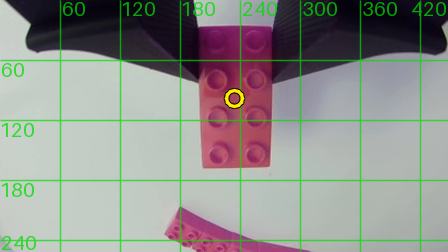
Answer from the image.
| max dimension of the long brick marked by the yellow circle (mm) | 66 |
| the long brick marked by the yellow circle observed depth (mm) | 107 |
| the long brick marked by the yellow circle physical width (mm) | 32 |
